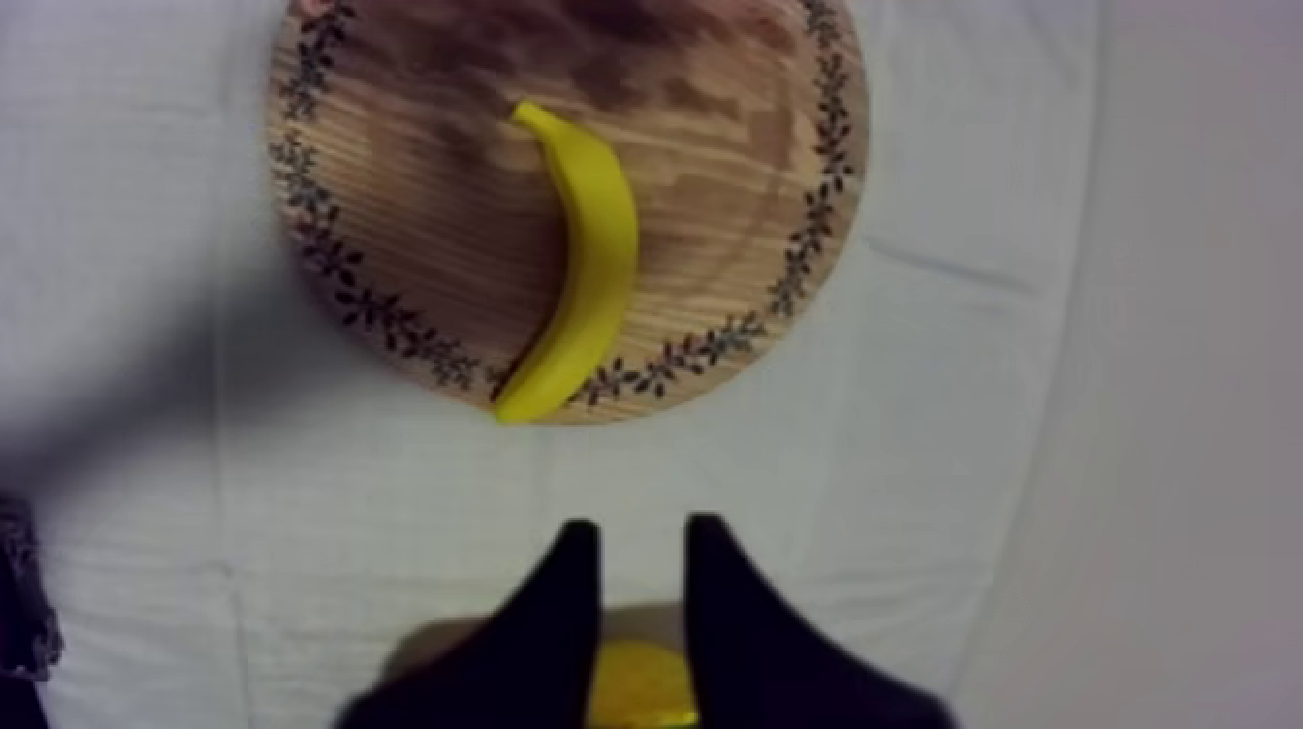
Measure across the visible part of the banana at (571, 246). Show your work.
Actual size ≈ 12.5 cm
Endpoints: (563, 405), (578, 126)
Apparent size = √((578 - 563)² + (405 - 126)²) = 279 px
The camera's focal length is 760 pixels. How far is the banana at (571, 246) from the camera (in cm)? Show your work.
Distance from the camera = focal length · actual size / apparent size = 760 · 12.5 / 279 = 34.1 cm
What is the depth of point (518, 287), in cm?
35.1
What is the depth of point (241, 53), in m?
0.276
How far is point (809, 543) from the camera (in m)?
0.458
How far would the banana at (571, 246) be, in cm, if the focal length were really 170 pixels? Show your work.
Distance from the camera = focal length · actual size / apparent size = 170 · 12.5 / 279 = 7.6 cm
